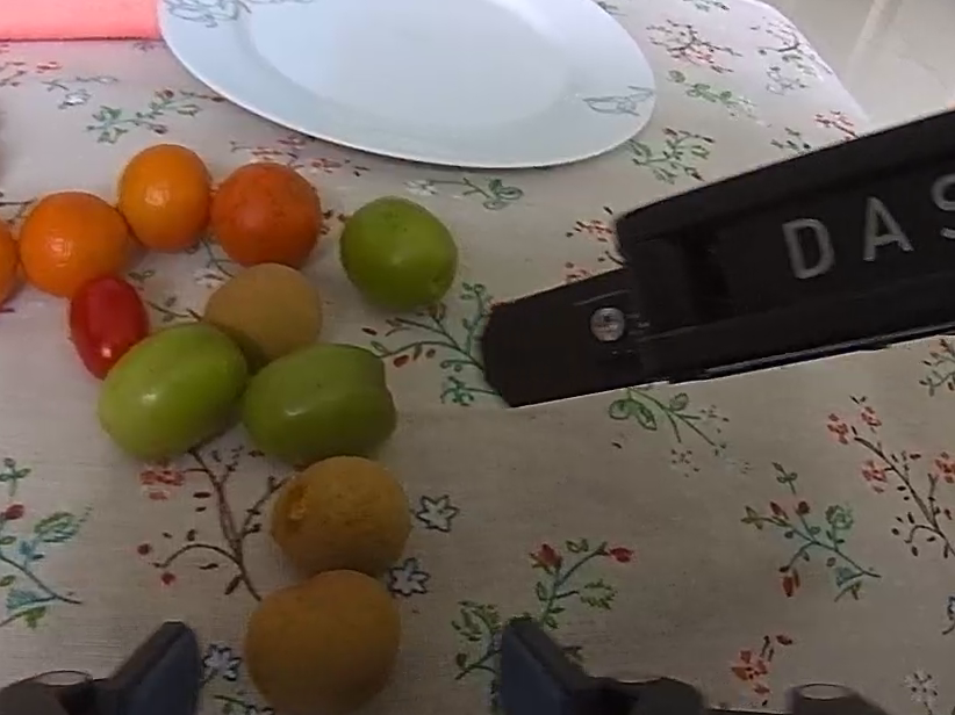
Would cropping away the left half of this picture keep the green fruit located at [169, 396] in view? no
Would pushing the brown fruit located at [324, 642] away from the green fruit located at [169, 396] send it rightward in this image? yes
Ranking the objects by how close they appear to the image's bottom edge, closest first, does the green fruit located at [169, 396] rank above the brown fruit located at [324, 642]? no
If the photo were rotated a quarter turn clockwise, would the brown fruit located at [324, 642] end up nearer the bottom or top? top
